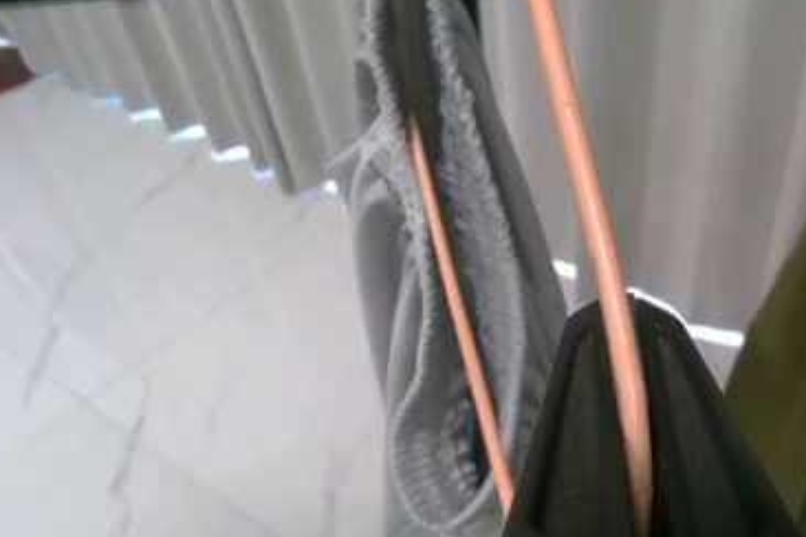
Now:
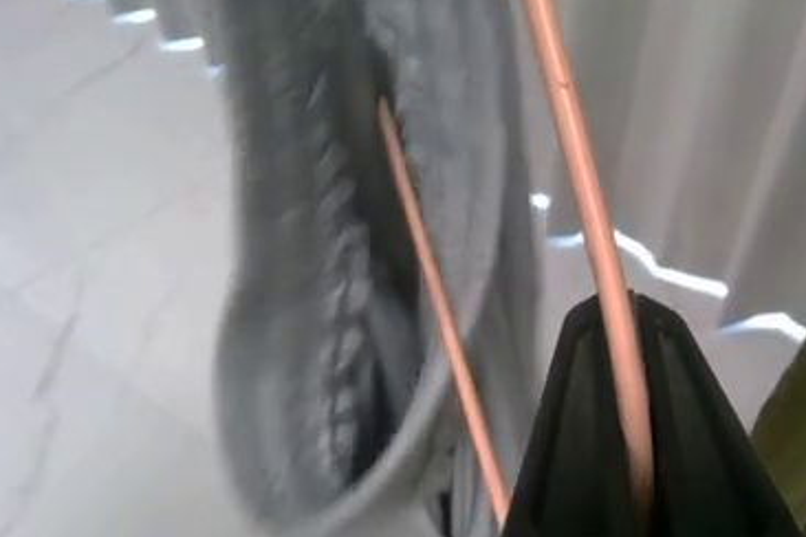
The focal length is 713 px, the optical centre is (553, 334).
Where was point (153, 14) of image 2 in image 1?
[203, 129]
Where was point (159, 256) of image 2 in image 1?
[218, 352]
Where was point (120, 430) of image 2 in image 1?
[188, 520]
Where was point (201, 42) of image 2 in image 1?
[247, 151]
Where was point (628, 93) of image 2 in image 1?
[645, 163]
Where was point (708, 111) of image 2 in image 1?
[722, 173]
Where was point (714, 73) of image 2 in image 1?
[724, 138]
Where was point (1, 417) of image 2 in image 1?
[80, 515]
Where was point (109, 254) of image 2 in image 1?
[172, 354]
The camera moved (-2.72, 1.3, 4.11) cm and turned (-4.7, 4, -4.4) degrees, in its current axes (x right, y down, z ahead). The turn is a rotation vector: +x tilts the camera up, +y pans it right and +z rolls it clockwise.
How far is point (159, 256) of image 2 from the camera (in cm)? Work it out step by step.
Match in image 1: (218, 352)
Lens distortion: small
With the camera's turn undone = (218, 352) rotated by (4.7, -4, 4.4) degrees = (156, 264)
Disparity in y = 264 - 256 = 8 px, too small to triangulate
Estimated depth ≈ 142.9 cm
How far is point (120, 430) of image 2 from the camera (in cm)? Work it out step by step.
Match in image 1: (188, 520)
Lens distortion: small
With the camera's turn undone = (188, 520) rotated by (4.7, -4, 4.4) degrees = (118, 434)
Disparity in y = 434 - 430 = 4 px, too small to triangulate
Estimated depth ≈ 116.4 cm
